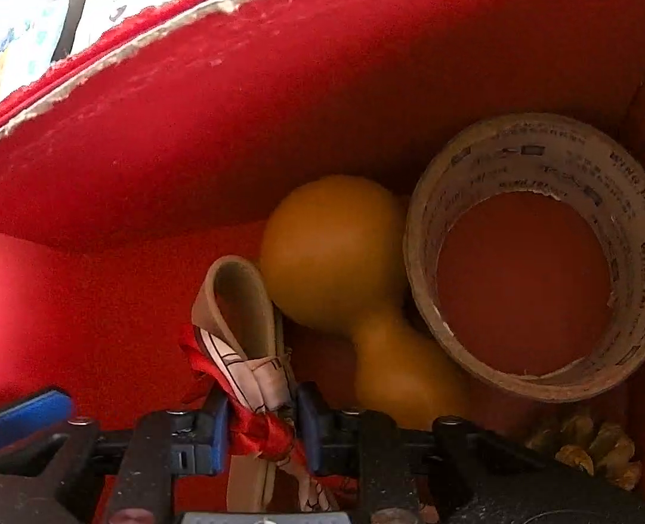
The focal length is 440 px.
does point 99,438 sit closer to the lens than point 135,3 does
yep
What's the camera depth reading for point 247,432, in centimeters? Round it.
11
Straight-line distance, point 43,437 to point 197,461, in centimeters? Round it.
3
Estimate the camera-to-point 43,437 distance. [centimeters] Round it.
7
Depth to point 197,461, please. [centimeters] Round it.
8
